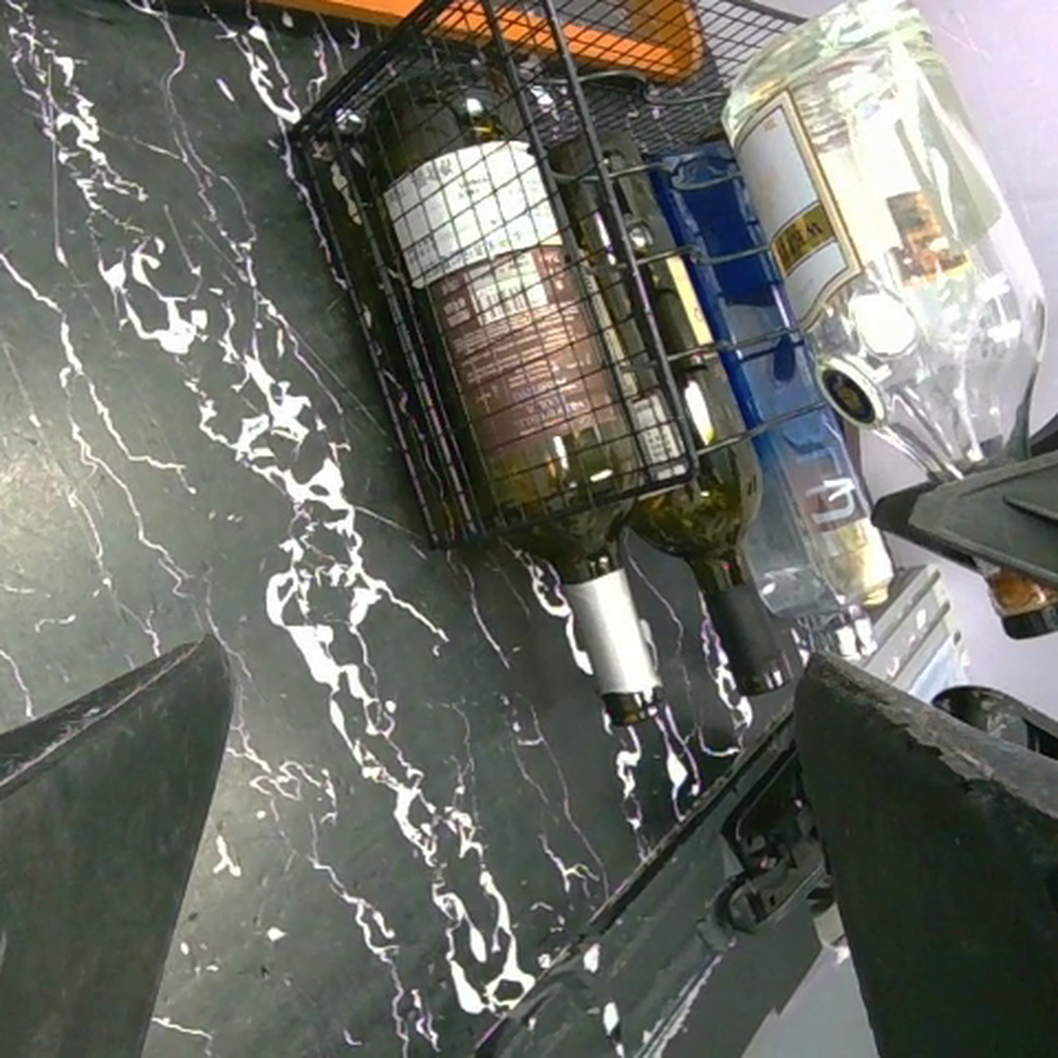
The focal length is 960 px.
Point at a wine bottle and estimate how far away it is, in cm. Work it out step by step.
Pixel: (695, 519)
Endpoints: (614, 133), (738, 686)
Size in the image = sqrt((738 - 614)**2 + (686 - 133)**2) = 567 px
Actual size ~ 29.7 cm
Depth = focal length * actual size / size in the image = 960 * 29.7 / 567 = 50.3 cm
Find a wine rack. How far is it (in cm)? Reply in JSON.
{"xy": [609, 71], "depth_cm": 58.9}
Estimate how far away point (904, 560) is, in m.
0.79
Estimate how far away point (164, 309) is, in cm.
36.1
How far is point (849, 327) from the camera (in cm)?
37.7
